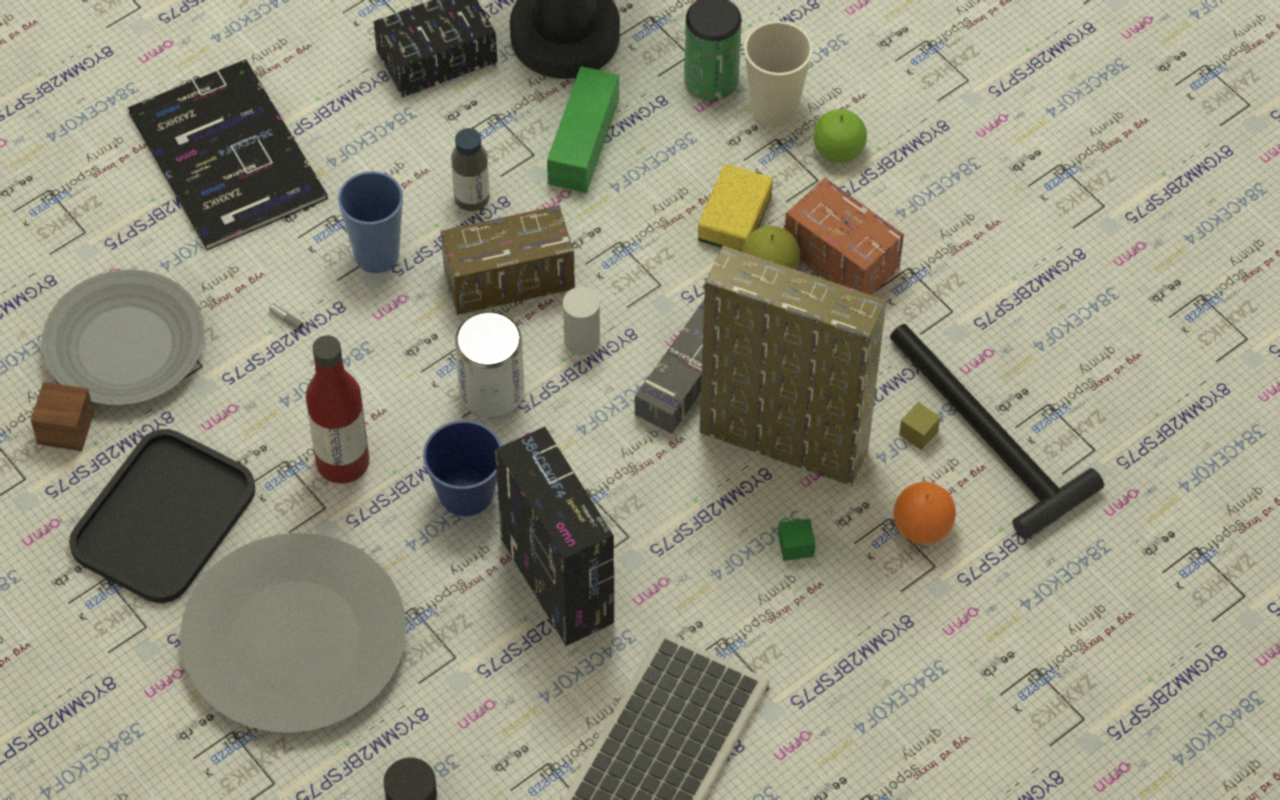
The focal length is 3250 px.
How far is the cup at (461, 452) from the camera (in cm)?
356.1
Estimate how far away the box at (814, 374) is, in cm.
346.7
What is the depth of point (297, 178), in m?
3.810
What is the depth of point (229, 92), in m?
3.877
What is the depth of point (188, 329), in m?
3.692
